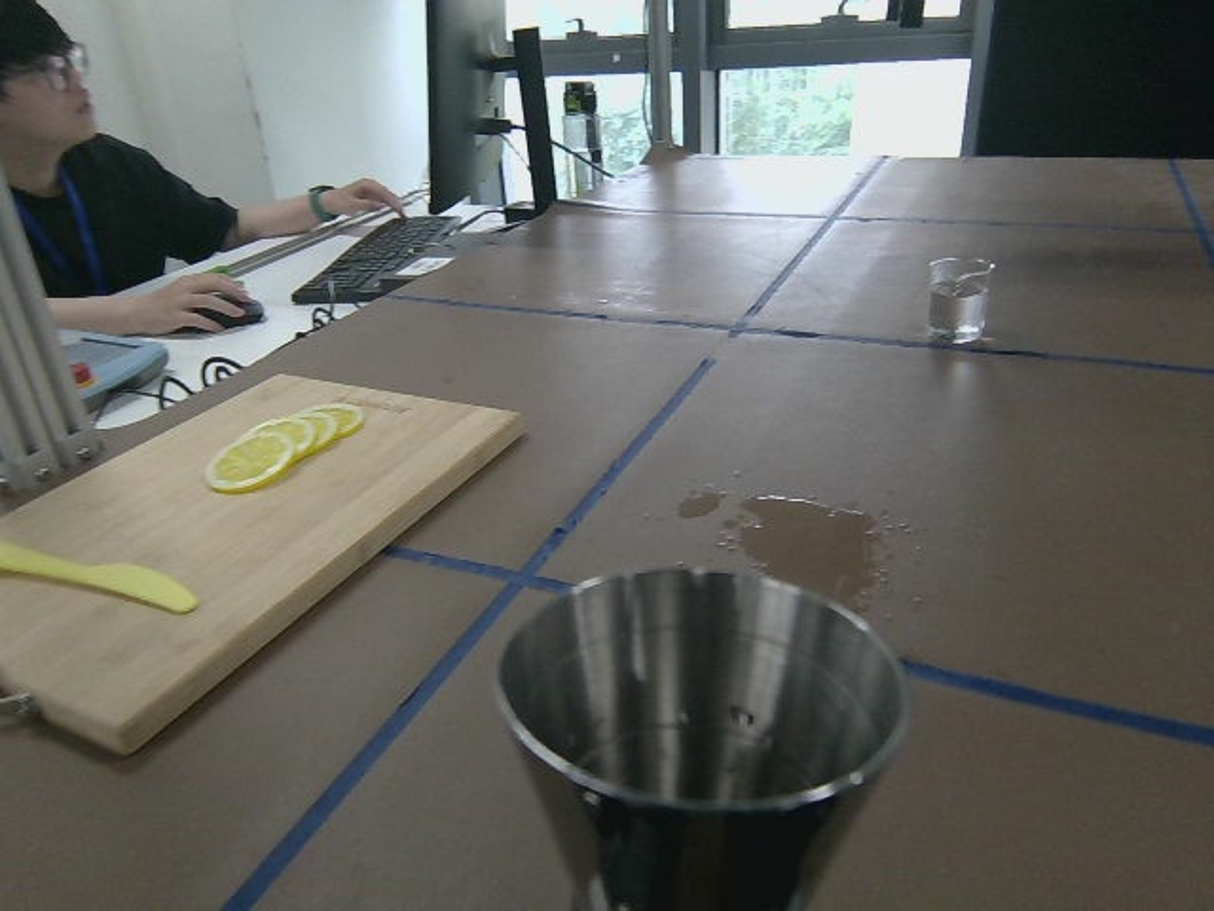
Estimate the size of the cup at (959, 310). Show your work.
Real size ≈ 7.0 cm
Opposite edges: (959, 342), (961, 259)
Size in the image = √((961 - 959)² + (342 - 259)²) = 83 px
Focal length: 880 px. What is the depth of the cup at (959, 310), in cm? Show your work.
Distance from the camera = focal length · real size / size in the image = 880 · 7.0 / 83 = 74.2 cm
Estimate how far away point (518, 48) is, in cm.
125.4
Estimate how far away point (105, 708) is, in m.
0.390
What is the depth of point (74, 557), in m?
0.502
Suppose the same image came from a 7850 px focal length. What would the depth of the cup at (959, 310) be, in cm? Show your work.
Distance from the camera = focal length · real size / size in the image = 7850 · 7.0 / 83 = 662.0 cm
